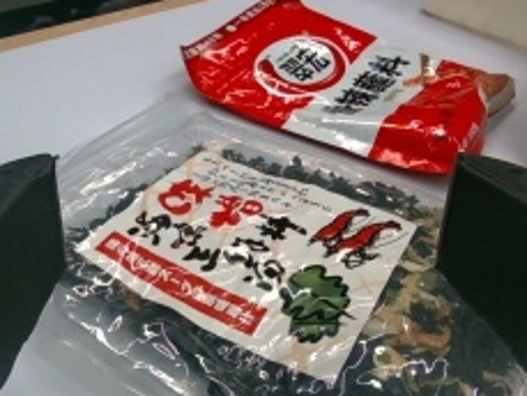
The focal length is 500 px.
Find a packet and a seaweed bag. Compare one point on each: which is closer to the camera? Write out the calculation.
Packet: pixel (304, 72), depth ≈ 37.1 cm
Seaweed bag: pixel (251, 286), depth ≈ 19.9 cm
Depths: 19.9 < 37.1
Closer to the camera: seaweed bag
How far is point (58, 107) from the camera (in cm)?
34.9
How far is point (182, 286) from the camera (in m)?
0.202
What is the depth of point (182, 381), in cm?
17.4
